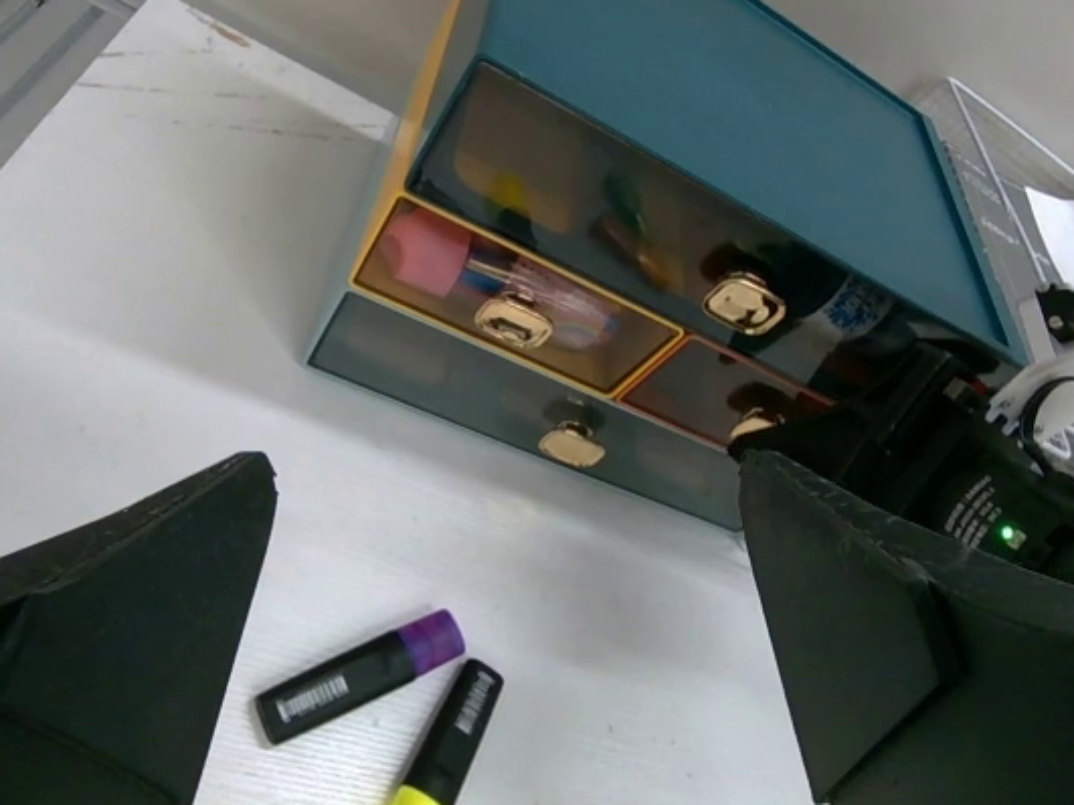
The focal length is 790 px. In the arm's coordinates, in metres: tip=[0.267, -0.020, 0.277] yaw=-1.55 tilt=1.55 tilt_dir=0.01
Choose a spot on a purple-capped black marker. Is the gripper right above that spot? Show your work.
Purple-capped black marker: pixel (354, 680)
Spot straight below the gripper: (209, 756)
Error right in the picture: about 0.056 m
Error up in the picture: about 0.037 m
Picture right, in the arm's axes = (cos(yaw), sin(yaw)) = (cos(-1.55), sin(-1.55)) = (0.021, -1.000)
Picture up, in the arm's axes = (-sin(yaw), cos(yaw)) = (1.000, 0.021)
Move = error right * picture right + error up * picture up = 0.056 * (0.021, -1.000) + 0.037 * (1.000, 0.021) = (0.038, -0.055) m
Goal = tip + move = (0.267, -0.020) + (0.038, -0.055) = (0.305, -0.075) m
Distance to move = sqrt(0.038^2 + (-0.055)^2) = 0.067 m
Lined up (within 0.02 m)? 0.067 >= 0.02, so no
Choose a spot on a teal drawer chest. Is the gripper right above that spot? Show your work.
Teal drawer chest: pixel (688, 150)
Spot straight below the gripper: (209, 756)
Error right in the picture: about 0.108 m
Error up in the picture: about 0.215 m
Picture right, in the arm's axes = (cos(yaw), sin(yaw)) = (cos(-1.55), sin(-1.55)) = (0.021, -1.000)
Picture up, in the arm's axes = (-sin(yaw), cos(yaw)) = (1.000, 0.021)
Move = error right * picture right + error up * picture up = 0.108 * (0.021, -1.000) + 0.215 * (1.000, 0.021) = (0.217, -0.103) m
Goal = tip + move = (0.267, -0.020) + (0.217, -0.103) = (0.484, -0.123) m
Distance to move = sqrt(0.217^2 + (-0.103)^2) = 0.240 m
Lined up (within 0.02 m)? 0.240 >= 0.02, so no
